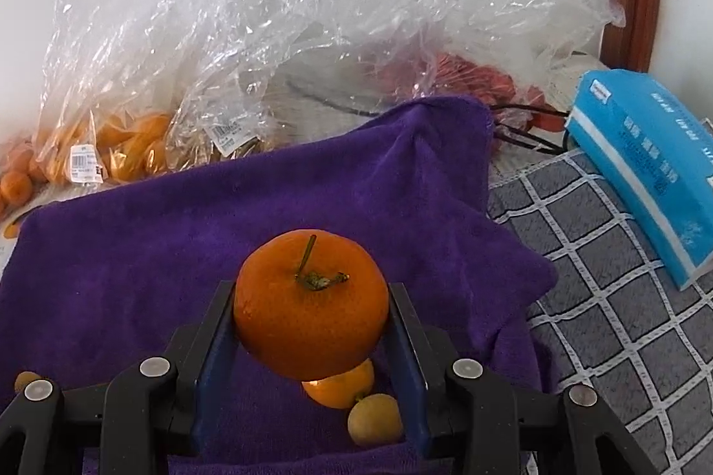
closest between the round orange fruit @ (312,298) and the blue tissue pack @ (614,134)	the round orange fruit
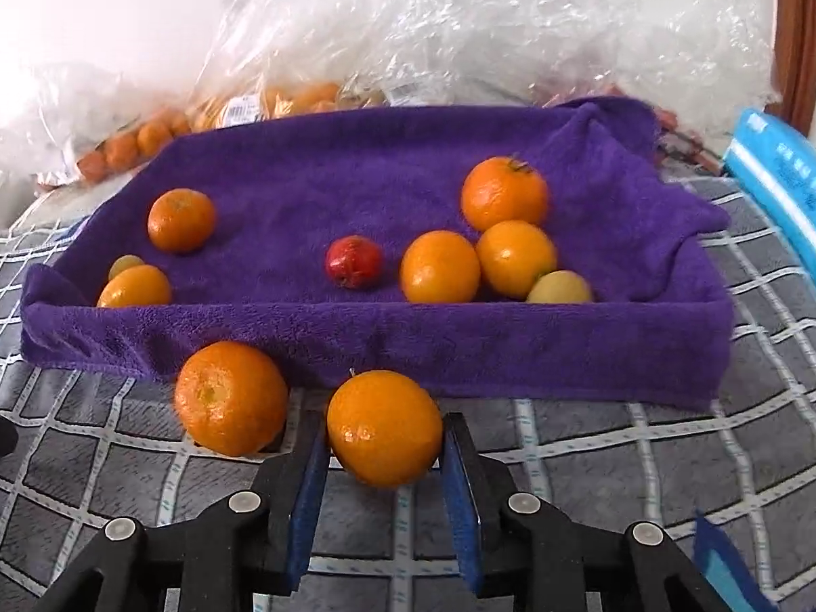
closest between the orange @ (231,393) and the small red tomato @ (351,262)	the orange
